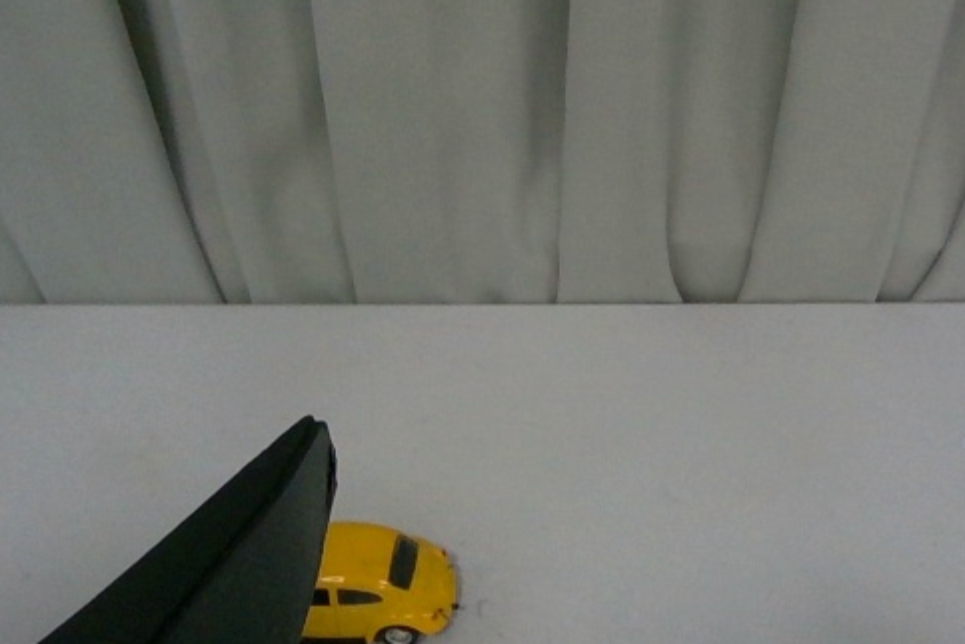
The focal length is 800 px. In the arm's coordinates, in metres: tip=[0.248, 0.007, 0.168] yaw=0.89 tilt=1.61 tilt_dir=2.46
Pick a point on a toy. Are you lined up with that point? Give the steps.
Toy: pixel (384, 583)
Going straight down, the gripper lands: below the picture
Error right in the picture ≈ -0.083 m
Error up in the picture ≈ 0.148 m
Picture right, in the arm's axes = (cos(yaw), sin(yaw)) = (cos(0.89), sin(0.89)) = (0.629, 0.777)
Picture up, in the arm's axes = (-sin(yaw), cos(yaw)) = (-0.777, 0.629)
Move = error right * picture right + error up * picture up = -0.083 * (0.629, 0.777) + 0.148 * (-0.777, 0.629) = (-0.167, 0.029) m
New position = tip + move = (0.248, 0.007) + (-0.167, 0.029) = (0.081, 0.036) m
Distance to move = sqrt((-0.167)^2 + 0.029^2) = 0.169 m
Lined up (within 0.02 m)? 0.169 >= 0.02, so no
